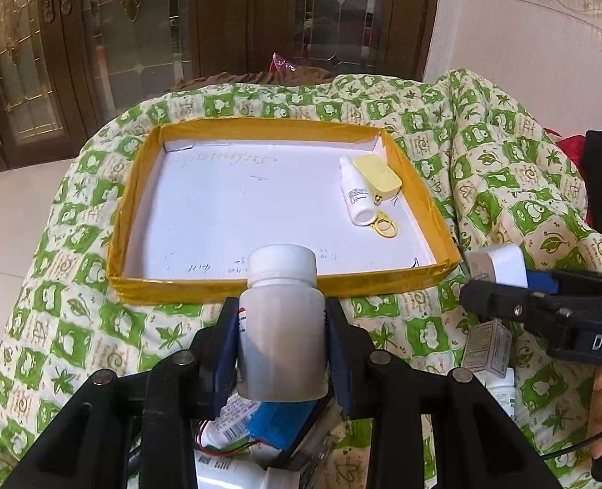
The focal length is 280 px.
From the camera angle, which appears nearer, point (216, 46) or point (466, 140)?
point (466, 140)

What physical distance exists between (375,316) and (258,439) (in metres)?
0.140

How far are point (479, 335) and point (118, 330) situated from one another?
0.313 meters

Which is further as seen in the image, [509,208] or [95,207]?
[95,207]

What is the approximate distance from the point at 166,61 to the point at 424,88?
1039 mm

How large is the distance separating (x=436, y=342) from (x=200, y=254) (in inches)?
9.22

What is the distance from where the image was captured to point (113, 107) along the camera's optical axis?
3.273 feet

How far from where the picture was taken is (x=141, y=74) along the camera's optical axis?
3.003 feet

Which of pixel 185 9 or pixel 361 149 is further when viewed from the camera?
pixel 185 9

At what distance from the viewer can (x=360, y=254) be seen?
0.906 feet

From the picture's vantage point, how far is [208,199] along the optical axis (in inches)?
11.35

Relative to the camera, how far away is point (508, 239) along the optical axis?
0.220 metres

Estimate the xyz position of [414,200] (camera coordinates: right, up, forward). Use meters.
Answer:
(0.136, 0.052, 0.314)

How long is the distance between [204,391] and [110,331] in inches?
7.11

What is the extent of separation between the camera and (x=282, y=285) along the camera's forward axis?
0.101 m

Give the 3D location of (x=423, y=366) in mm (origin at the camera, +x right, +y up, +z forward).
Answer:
(106, -106, 209)

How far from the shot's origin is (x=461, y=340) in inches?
8.72

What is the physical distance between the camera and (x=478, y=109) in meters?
0.295

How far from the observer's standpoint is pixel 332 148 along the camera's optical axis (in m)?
0.377

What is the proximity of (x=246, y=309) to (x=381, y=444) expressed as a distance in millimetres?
67

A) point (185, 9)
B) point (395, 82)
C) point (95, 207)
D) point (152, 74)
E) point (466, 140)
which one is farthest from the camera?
point (152, 74)

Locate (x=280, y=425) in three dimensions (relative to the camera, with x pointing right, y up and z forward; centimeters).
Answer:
(-1.2, -12.3, 16.1)

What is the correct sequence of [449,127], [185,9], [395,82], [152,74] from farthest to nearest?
[152,74] → [185,9] → [395,82] → [449,127]
